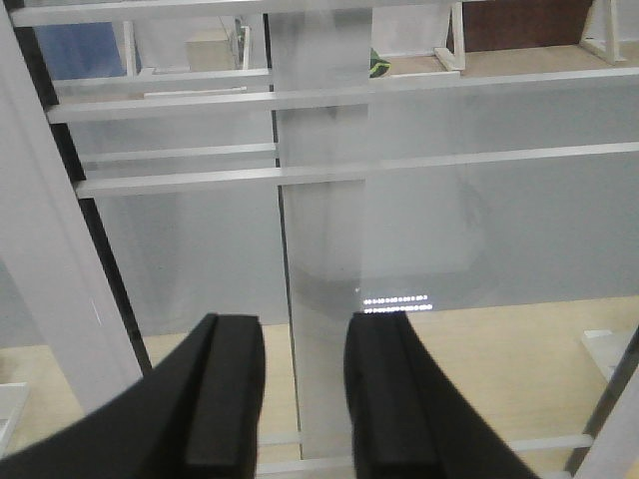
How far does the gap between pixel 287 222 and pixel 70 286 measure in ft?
0.696

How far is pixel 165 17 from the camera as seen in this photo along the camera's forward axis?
1.071 feet

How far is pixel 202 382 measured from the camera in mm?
90

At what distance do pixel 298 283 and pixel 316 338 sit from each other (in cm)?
11.7

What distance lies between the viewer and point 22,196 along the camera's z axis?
399mm

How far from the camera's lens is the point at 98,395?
55.8cm

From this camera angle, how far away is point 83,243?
1.436ft

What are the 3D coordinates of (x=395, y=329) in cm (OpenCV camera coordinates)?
(1.8, 2.3, 10.2)

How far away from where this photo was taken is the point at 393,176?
460 millimetres

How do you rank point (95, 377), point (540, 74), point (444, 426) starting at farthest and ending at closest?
1. point (95, 377)
2. point (540, 74)
3. point (444, 426)

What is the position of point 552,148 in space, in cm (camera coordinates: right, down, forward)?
(21.3, -6.1, 43.1)

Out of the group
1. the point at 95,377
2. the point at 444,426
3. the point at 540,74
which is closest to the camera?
the point at 444,426

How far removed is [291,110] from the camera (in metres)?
0.416

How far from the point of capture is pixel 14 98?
349 millimetres

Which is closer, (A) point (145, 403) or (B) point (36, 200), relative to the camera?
(A) point (145, 403)

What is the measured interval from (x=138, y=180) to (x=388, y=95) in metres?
0.222

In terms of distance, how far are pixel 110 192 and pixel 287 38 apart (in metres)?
0.195

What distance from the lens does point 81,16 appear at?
330 millimetres

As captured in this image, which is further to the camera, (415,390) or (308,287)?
(308,287)

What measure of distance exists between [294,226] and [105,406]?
1.387 ft

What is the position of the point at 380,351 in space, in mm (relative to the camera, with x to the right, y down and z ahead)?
(14, 26, 95)

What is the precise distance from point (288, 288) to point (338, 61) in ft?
0.964

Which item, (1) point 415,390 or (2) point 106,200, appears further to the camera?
(2) point 106,200
